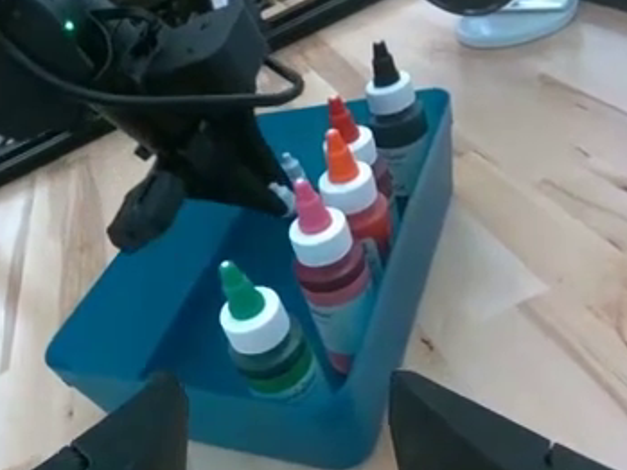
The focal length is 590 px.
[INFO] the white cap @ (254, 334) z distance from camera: 242mm
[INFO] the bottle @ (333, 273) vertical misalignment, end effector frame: down by 32mm
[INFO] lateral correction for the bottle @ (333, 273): right
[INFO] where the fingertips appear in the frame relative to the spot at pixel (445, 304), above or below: below
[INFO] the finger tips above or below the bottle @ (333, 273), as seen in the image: below
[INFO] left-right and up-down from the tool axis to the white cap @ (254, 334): left by 3mm, then down by 45mm
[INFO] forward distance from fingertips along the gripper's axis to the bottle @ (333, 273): 163mm
